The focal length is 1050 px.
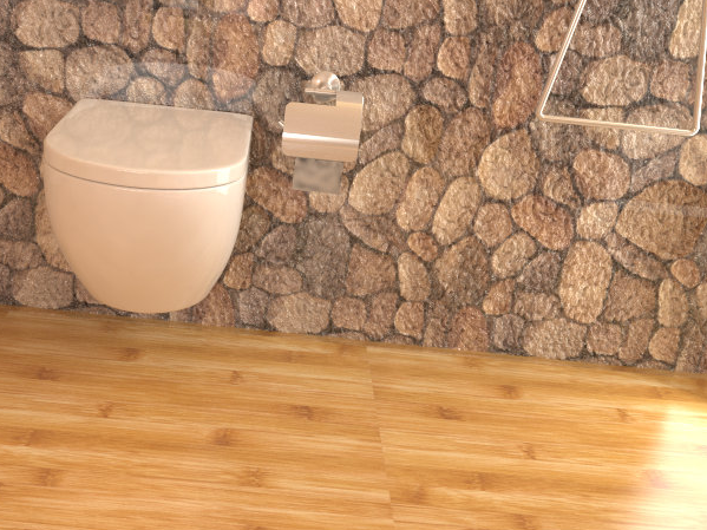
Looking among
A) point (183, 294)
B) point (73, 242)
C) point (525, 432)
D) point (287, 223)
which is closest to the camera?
point (73, 242)

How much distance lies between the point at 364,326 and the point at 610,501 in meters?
0.72

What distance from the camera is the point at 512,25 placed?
2210mm

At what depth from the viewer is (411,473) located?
1932mm

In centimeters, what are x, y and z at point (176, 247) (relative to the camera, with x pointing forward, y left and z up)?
(185, 31, 3)

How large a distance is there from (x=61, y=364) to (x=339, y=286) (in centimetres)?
65

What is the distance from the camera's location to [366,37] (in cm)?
220

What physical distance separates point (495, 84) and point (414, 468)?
0.83m

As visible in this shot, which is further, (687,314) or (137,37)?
(687,314)

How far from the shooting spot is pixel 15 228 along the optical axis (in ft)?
7.53

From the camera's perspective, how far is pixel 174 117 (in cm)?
213

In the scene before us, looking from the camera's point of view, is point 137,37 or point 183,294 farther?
point 137,37

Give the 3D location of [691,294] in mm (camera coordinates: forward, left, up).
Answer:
(2443, -758, -70)

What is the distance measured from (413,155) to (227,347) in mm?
589

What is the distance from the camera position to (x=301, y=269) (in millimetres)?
2368

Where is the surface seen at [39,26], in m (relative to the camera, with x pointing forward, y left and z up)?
(2.15, 0.65, 0.49)

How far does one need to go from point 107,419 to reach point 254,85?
0.76 m

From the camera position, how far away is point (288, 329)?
7.94 ft

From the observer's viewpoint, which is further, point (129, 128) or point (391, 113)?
point (391, 113)

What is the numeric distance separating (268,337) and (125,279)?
579mm

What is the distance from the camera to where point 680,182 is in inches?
92.5

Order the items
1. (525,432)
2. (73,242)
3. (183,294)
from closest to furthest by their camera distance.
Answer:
(73,242), (183,294), (525,432)

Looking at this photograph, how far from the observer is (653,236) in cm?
239
